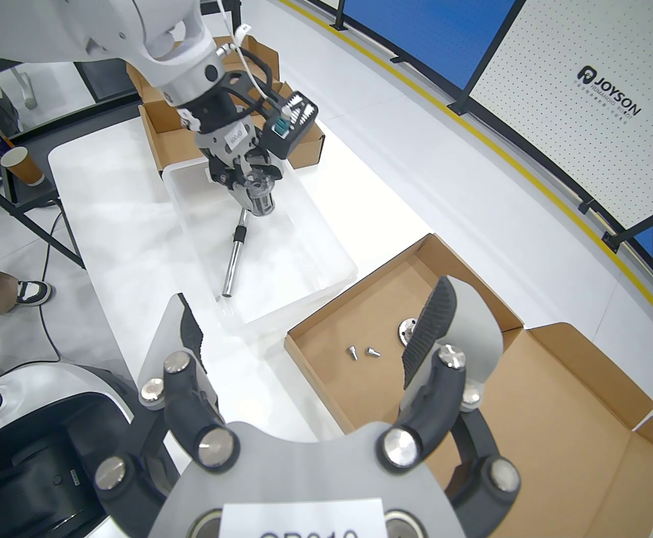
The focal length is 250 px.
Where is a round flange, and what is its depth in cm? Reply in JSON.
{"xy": [404, 325], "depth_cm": 40.0}
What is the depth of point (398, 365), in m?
0.373
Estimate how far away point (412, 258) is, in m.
0.466
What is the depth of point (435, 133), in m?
1.694
